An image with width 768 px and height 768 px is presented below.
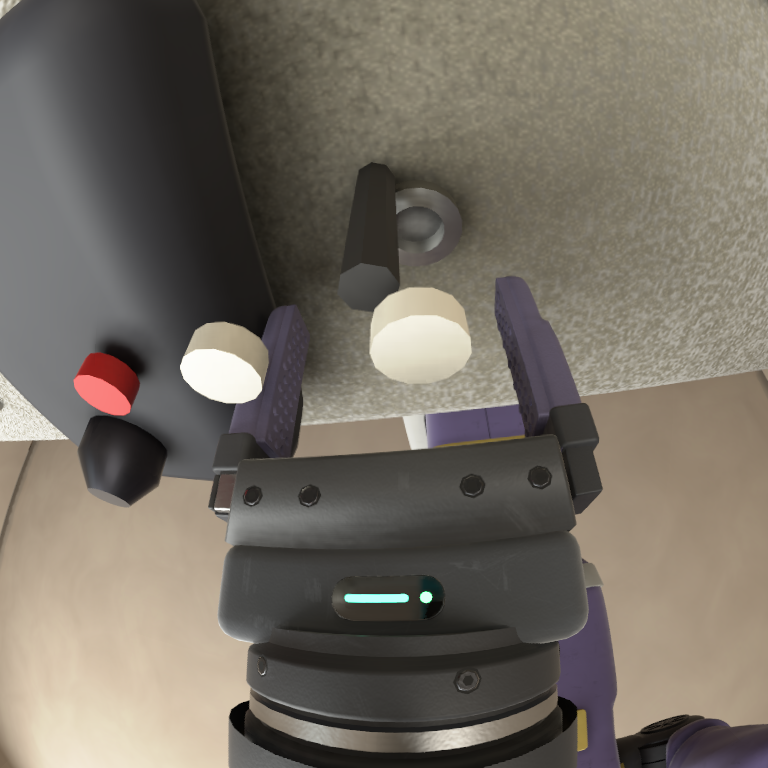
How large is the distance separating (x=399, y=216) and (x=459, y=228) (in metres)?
0.02

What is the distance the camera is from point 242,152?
0.353 ft

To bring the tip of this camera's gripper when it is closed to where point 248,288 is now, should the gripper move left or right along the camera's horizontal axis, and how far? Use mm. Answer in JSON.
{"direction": "left", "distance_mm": 49}

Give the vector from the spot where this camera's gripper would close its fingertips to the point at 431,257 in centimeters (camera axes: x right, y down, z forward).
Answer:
(1.4, -2.2, 0.9)

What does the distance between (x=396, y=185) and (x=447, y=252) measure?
33 millimetres

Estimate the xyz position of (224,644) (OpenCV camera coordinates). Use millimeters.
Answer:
(-592, 967, 1040)

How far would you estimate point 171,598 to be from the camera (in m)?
1.17

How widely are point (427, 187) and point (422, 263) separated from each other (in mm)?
32

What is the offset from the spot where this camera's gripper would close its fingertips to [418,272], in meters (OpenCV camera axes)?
(0.010, -0.021, 0.026)

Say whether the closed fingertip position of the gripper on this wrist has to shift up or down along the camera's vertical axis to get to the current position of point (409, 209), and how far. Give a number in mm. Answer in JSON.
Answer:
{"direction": "up", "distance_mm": 39}

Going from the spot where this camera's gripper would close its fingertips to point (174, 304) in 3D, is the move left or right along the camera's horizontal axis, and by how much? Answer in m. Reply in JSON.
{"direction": "left", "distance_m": 0.059}

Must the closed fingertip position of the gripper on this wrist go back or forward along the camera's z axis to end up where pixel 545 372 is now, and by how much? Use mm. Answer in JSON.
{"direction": "back", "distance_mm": 39}

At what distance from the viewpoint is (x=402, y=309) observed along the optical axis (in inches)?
2.58

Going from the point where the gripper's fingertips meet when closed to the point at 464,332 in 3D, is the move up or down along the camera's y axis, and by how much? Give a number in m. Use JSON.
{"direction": "down", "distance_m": 0.018}

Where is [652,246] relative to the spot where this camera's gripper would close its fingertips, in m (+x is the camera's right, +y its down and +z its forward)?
(0.120, -0.037, 0.004)

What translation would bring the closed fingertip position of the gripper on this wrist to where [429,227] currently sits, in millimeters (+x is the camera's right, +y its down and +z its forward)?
(13, -34, 7)

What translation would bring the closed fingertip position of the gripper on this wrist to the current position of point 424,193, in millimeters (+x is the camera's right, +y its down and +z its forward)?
(9, -38, -13)

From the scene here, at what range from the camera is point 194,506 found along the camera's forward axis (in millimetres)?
1422

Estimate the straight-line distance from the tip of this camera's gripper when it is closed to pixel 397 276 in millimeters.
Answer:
50

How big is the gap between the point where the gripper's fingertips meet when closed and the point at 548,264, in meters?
0.07
